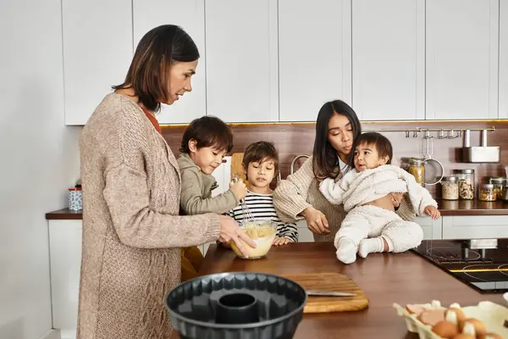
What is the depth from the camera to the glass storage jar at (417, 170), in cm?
301.4
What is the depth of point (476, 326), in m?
0.602
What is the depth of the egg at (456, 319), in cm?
63.6
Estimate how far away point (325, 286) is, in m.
0.908
